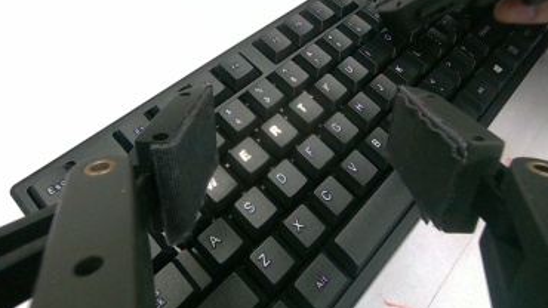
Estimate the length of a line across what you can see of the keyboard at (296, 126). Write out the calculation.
Real size ≈ 13.0 cm
Edges: (243, 41), (384, 264)
Size in pixels = sqrt((384 - 243)^2 + (264 - 41)^2) = 264 px
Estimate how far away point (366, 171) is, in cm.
14.6
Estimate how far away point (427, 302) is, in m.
0.141
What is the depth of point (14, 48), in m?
0.175
